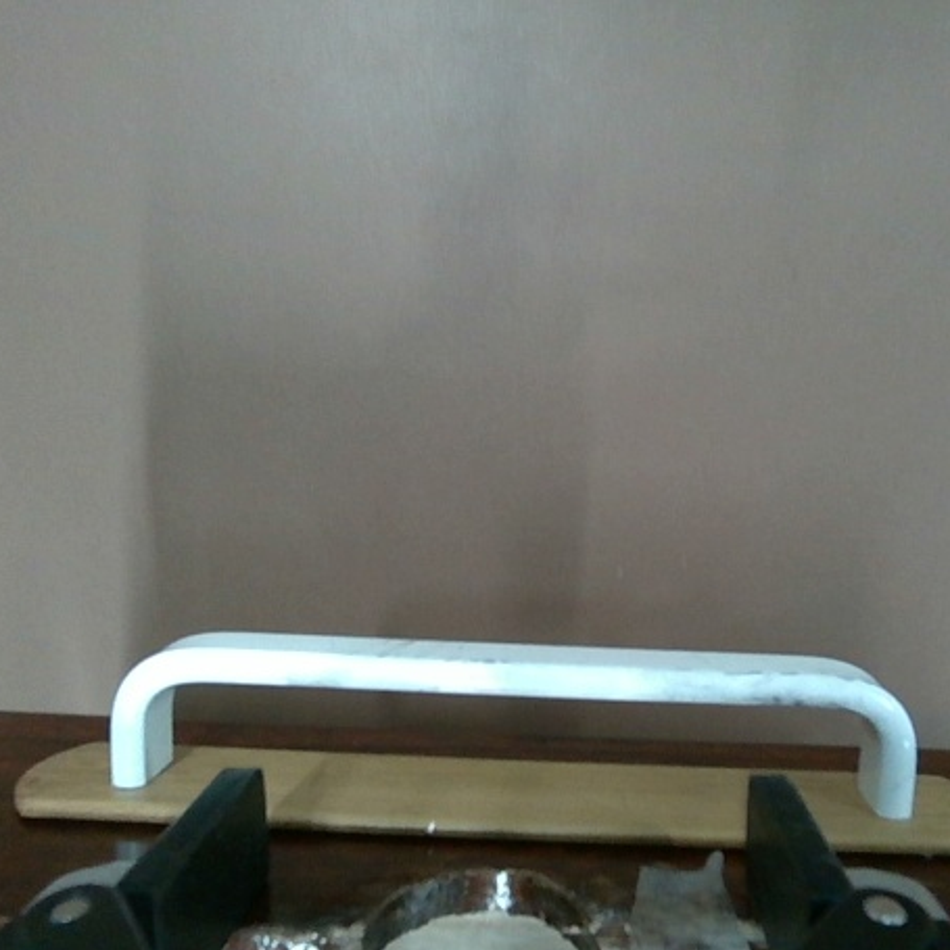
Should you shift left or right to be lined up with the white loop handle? left
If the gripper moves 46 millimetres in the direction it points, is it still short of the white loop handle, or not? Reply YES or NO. NO
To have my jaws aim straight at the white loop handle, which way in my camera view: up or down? up
